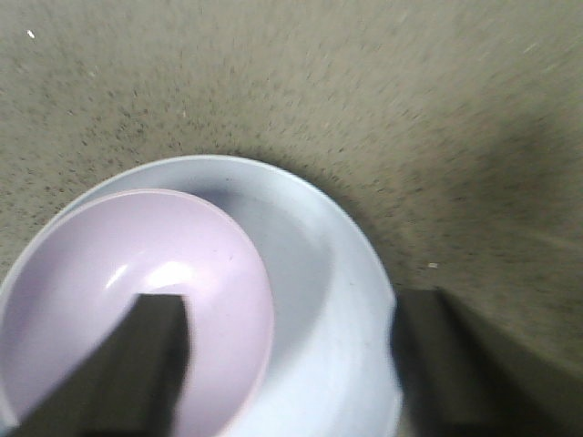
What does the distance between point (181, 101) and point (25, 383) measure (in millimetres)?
200

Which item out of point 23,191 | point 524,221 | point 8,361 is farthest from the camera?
point 23,191

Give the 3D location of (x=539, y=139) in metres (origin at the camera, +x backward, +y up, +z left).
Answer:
(-0.300, 0.043, -0.164)

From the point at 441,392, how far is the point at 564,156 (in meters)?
0.27

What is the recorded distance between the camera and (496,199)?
28.6 centimetres

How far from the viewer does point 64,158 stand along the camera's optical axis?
313 mm

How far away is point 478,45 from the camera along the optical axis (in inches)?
12.96

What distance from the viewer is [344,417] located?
0.779 feet

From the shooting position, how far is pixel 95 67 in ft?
1.12

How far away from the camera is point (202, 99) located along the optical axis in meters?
0.33

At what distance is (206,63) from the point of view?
1.104 feet

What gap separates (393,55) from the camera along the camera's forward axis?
33.0 cm

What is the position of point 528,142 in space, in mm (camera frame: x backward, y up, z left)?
(-299, 41, -156)

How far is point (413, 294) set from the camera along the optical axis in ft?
0.33

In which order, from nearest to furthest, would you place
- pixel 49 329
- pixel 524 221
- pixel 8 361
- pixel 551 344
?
pixel 8 361, pixel 49 329, pixel 551 344, pixel 524 221

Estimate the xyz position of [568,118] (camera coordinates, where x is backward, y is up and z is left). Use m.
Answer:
(-0.304, 0.057, -0.185)

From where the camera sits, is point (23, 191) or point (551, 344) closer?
point (551, 344)

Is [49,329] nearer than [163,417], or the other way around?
[163,417]

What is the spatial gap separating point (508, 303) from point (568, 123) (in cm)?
13.2

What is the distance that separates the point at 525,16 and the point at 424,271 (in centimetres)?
21.2

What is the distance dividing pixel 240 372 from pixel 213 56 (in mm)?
226

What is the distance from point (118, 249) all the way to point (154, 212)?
33 mm

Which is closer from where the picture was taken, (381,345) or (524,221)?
(381,345)
